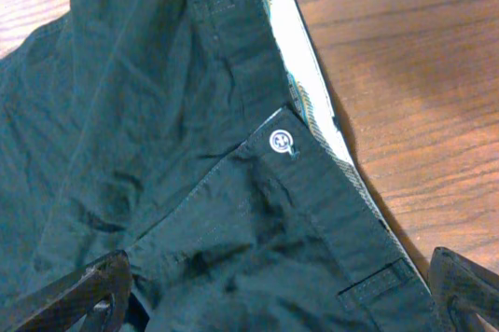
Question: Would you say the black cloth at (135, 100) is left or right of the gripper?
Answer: Confirmed: left.

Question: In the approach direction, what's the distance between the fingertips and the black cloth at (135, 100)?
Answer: Close to 0.196m.

